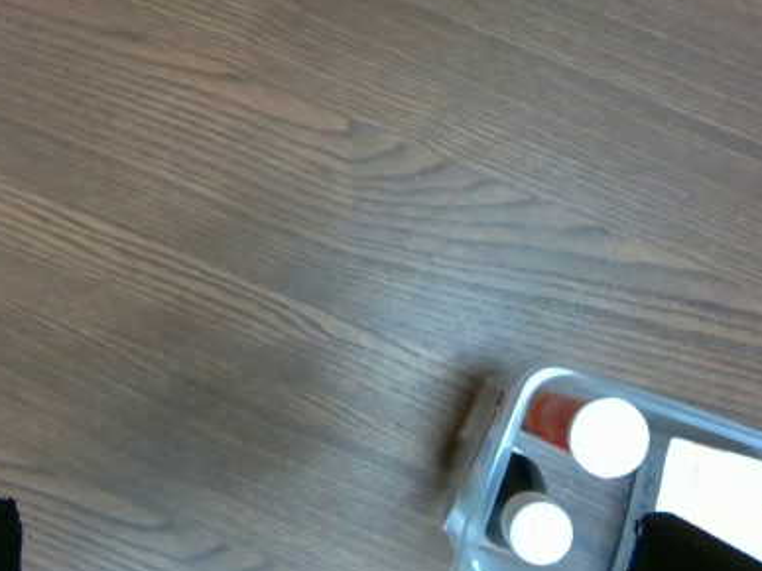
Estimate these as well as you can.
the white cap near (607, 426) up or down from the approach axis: down
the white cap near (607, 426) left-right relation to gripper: right
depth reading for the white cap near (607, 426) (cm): 28
